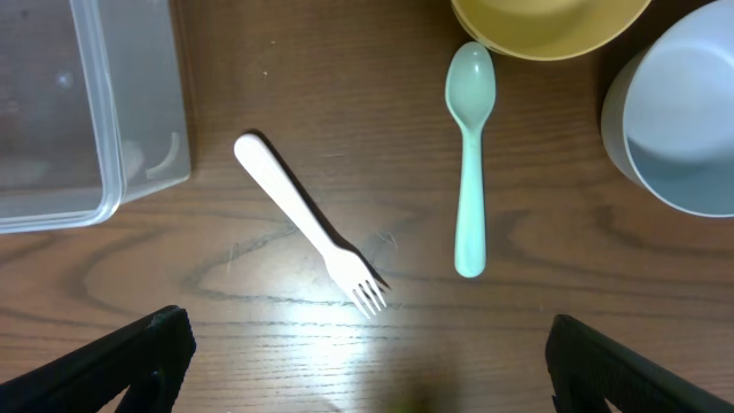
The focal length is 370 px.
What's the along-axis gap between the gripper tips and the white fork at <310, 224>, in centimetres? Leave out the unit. 16.9
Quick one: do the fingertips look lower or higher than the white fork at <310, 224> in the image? lower
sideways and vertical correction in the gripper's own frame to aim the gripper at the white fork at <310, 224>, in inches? left 1.6 and down 2.1
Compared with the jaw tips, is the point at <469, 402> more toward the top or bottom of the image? bottom
